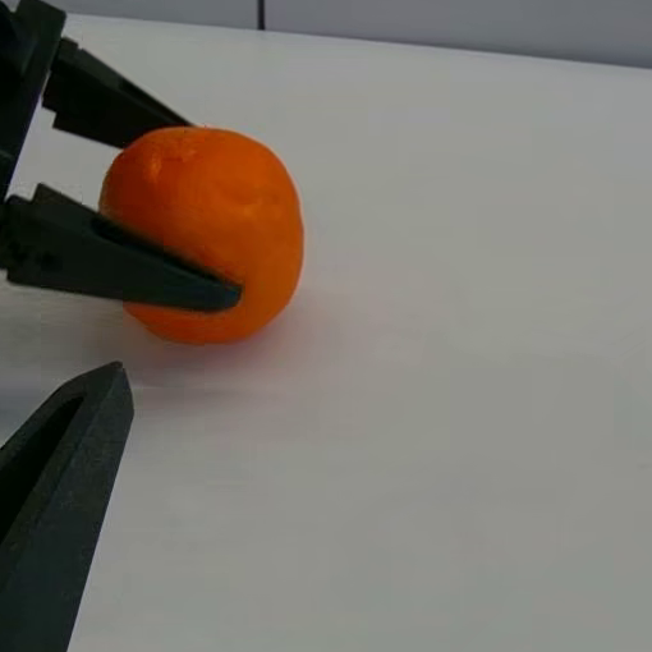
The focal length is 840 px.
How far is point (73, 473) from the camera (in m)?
0.11
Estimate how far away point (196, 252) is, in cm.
29.7
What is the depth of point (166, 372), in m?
0.35
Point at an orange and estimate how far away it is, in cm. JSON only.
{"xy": [246, 201], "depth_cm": 29.6}
